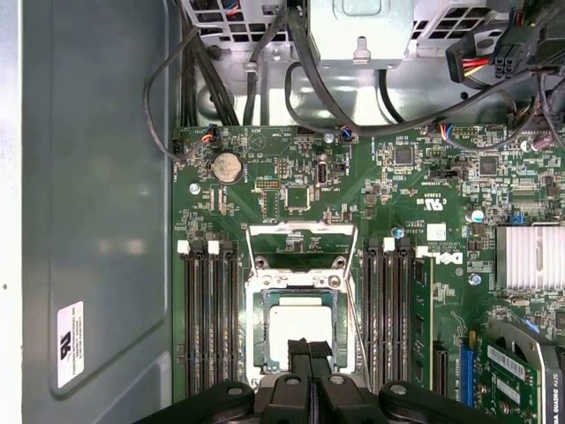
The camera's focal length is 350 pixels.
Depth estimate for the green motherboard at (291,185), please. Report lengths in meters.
0.245 m
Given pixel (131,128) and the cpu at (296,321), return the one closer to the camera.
pixel (131,128)
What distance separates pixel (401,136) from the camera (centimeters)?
24.3 cm
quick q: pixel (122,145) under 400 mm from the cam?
yep
